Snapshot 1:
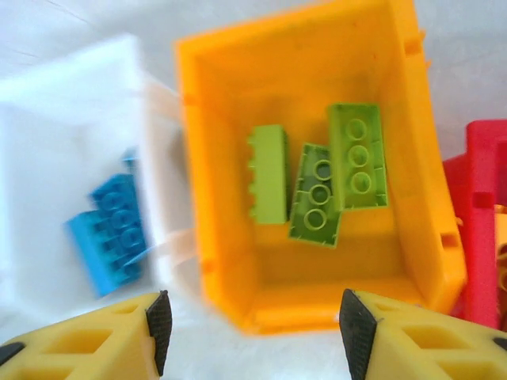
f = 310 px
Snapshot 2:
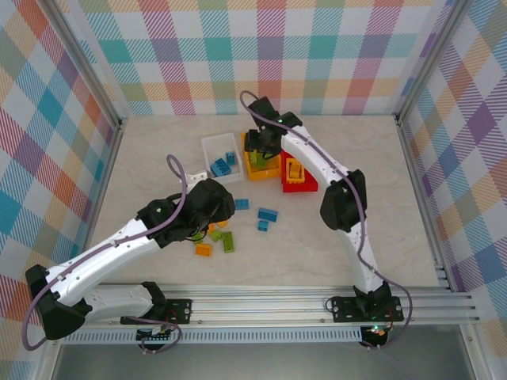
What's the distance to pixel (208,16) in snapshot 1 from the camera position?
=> It's about 250 millimetres away.
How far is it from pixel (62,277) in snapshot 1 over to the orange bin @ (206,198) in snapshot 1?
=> I get 151 millimetres.
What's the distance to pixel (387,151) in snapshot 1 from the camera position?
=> 187 millimetres from the camera.
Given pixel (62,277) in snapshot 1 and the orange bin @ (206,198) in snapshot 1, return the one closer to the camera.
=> The orange bin @ (206,198) in snapshot 1, by the look of it.
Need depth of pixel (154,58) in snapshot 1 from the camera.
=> The camera is 260 millimetres from pixel (154,58) in snapshot 1.
